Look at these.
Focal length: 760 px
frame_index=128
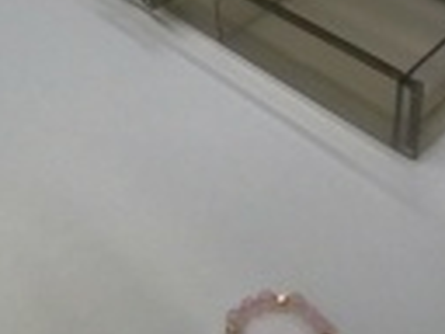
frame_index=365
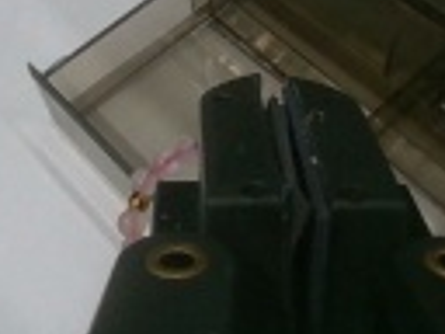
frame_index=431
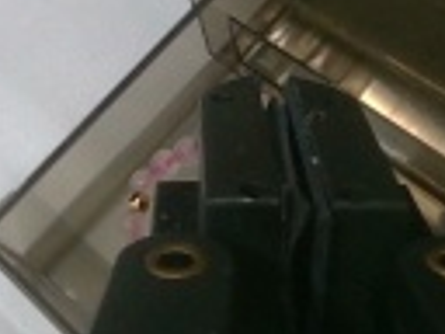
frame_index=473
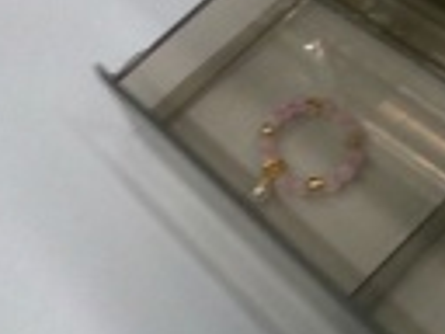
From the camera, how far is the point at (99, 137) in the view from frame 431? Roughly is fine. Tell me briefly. It's about 149 millimeters away.
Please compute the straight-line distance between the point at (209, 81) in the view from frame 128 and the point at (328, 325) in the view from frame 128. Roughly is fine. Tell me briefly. My estimate is 94 millimeters.
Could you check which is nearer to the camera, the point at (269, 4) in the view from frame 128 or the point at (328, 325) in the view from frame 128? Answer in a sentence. The point at (328, 325) in the view from frame 128 is nearer.
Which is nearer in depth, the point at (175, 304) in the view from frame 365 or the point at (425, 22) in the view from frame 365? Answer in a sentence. Pretty sure it's the point at (175, 304) in the view from frame 365.
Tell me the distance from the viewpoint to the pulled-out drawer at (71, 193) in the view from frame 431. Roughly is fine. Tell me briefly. I'd say 158 millimeters.
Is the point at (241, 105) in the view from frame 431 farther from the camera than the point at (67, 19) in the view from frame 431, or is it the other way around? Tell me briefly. The point at (67, 19) in the view from frame 431.
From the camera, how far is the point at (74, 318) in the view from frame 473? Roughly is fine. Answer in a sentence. The point at (74, 318) in the view from frame 473 sits about 183 millimeters away.
